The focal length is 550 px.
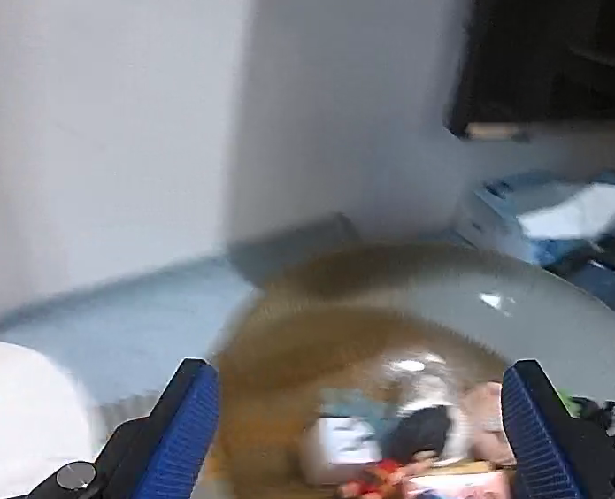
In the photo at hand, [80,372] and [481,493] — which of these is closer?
[481,493]

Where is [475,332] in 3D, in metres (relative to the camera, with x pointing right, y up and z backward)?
(0.121, -0.061, -0.380)

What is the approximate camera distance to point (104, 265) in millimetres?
356

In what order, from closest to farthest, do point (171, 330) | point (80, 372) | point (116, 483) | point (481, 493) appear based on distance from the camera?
point (116, 483) < point (481, 493) < point (80, 372) < point (171, 330)

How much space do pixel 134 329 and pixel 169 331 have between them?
2.5 cm

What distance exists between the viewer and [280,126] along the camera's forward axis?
0.363 m

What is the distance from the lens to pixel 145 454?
86 mm

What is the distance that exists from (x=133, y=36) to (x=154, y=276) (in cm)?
17.0

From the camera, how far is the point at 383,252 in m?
0.346

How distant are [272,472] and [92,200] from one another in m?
0.195

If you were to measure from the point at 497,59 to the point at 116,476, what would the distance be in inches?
11.09

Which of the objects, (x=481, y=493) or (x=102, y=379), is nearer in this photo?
(x=481, y=493)

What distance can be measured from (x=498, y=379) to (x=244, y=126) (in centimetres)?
24.6

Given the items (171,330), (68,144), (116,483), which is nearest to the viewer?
(116,483)

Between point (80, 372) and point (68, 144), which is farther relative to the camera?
point (80, 372)

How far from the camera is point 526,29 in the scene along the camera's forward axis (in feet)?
0.902

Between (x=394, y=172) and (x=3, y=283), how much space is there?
312 mm

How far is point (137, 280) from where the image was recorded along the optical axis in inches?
14.67

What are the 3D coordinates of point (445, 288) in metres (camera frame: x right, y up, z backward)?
(0.096, -0.028, -0.372)

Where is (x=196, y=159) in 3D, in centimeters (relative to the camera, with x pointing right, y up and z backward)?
(-7.2, 5.8, -34.6)

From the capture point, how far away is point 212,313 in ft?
1.240

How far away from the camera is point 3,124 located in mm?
265

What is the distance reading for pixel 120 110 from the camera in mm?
300
